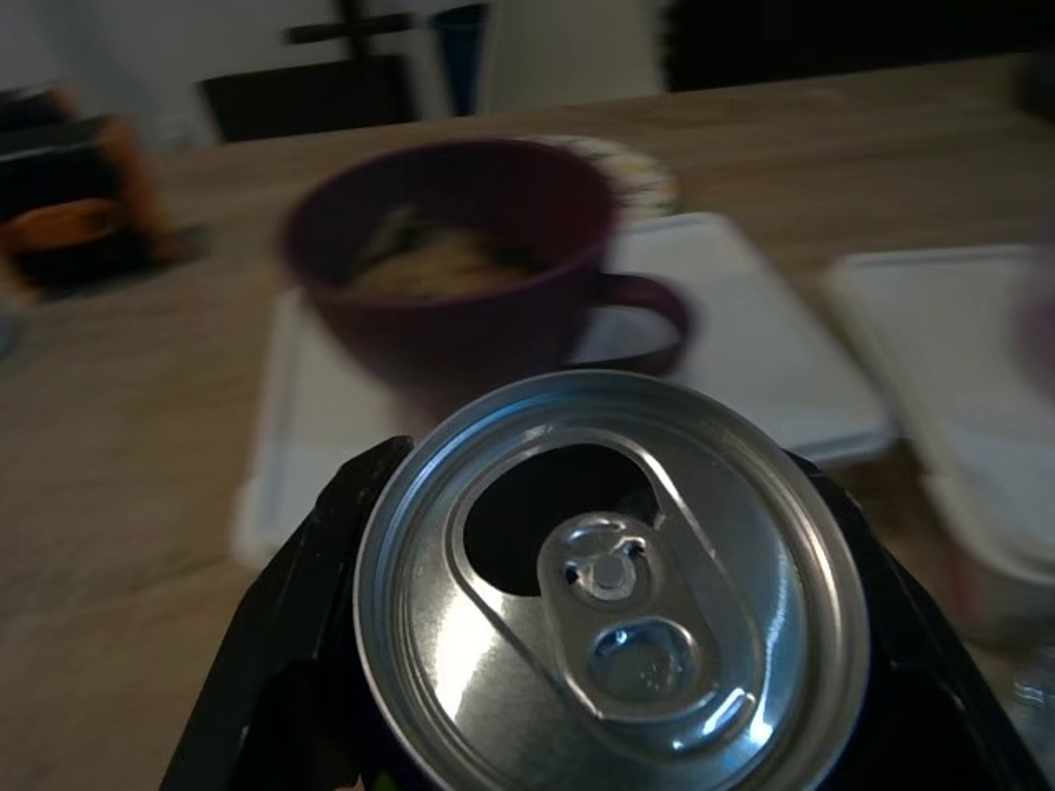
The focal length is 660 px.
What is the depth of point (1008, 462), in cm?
19.0
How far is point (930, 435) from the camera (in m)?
0.20
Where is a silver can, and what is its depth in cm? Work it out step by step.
Pixel: (610, 597)
Edge pixels: (356, 580), (858, 580)
Size in pixels = 858 - 356 = 502 px
Real size ≈ 5.0 cm
Distance from the camera = focal length * real size / size in pixels = 660 * 5.0 / 502 = 6.6 cm
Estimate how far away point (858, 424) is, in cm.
20.4
